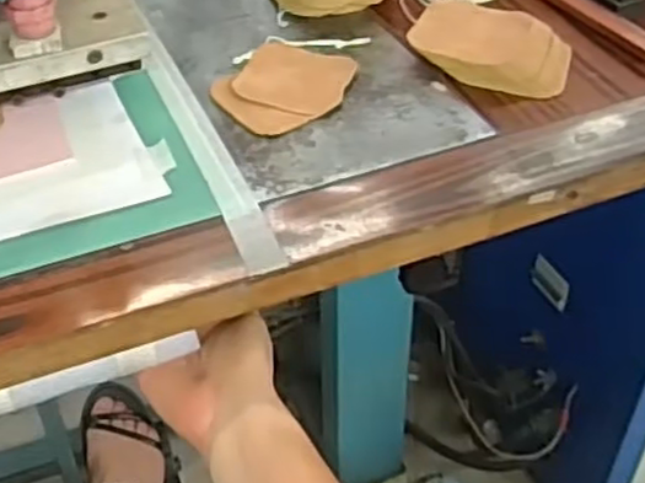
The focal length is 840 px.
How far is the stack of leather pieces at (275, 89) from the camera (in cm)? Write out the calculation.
Edge pixels: (210, 90), (348, 89)
True size ≈ 10.3 cm
Size in the image = √((348 − 210)² + (90 − 89)²) = 138 px
Depth = focal length × true size / size in the image = 840 × 10.3 / 138 = 62.7 cm
